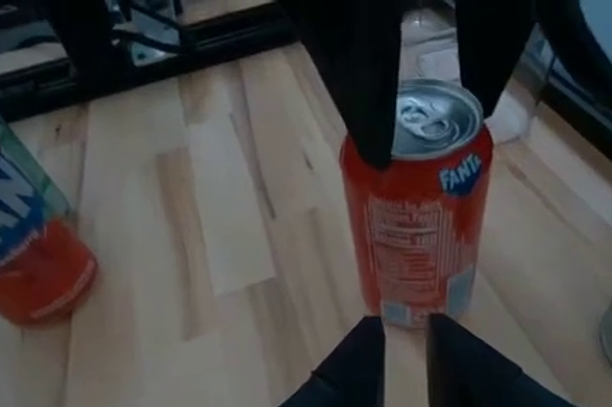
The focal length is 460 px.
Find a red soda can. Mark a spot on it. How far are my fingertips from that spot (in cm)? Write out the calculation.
Where the fingertips would meet: pixel (392, 333), depth ≈ 10.9 cm
Red soda can: pixel (416, 240), depth ≈ 19.0 cm
Ahead = object depth − fingertip depth = 19.0 − 10.9 = 8.1 cm
Right of the fingertips ≈ 1.8 cm
Down from the fingertips ≈ -2.5 cm
Distance = √(ahead² + right² + down²) = √(8.1² + 1.8² + (-2.5)²) = 8.7 cm
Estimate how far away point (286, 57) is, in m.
0.482
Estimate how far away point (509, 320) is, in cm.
25.5
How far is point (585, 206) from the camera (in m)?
0.301
